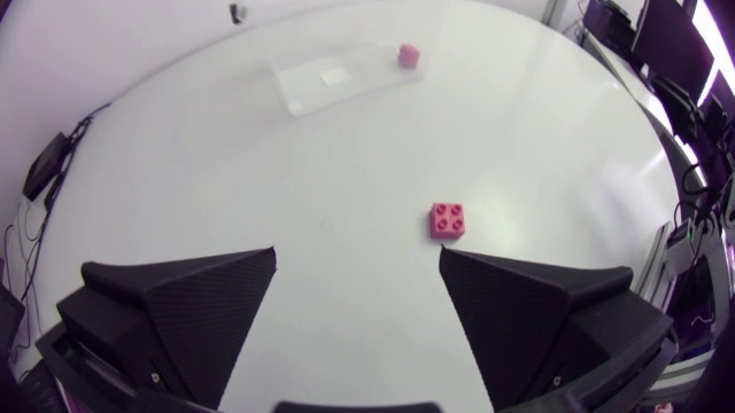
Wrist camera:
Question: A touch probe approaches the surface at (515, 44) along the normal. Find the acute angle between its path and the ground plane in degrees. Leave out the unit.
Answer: 90

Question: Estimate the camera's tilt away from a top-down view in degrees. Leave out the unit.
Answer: 27

